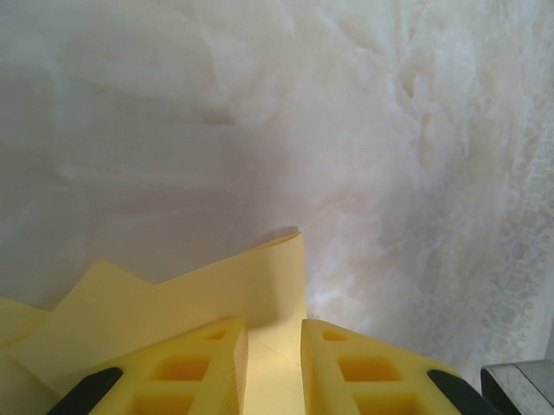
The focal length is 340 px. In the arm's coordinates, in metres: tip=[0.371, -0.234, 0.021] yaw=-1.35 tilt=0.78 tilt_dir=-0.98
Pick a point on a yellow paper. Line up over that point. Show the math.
Yellow paper: pixel (23, 395)
Going straight down, the gripper lands at: (261, 326)
Offset right in the image ≈ -0.055 m
Offset up in the image ≈ 0.007 m (measured in the arm's xy plane; from this camera angle, the point appears below the landing spot)
Image right, in the arm's axes = (cos(yaw), sin(yaw)) = (cos(-1.35), sin(-1.35)) = (0.219, -0.976)
Image up, in the arm's axes = (-sin(yaw), cos(yaw)) = (0.976, 0.219)
Move = offset right * image right + offset up * image up = -0.055 * (0.219, -0.976) + 0.007 * (0.976, 0.219) = (-0.005, 0.055) m
Goal = tip + move = (0.371, -0.234) + (-0.005, 0.055) = (0.366, -0.179) m
Distance to move = sqrt((-0.005)^2 + 0.055^2) = 0.055 m
Already lined up (within 0.02 m)? 0.055 >= 0.02, so no
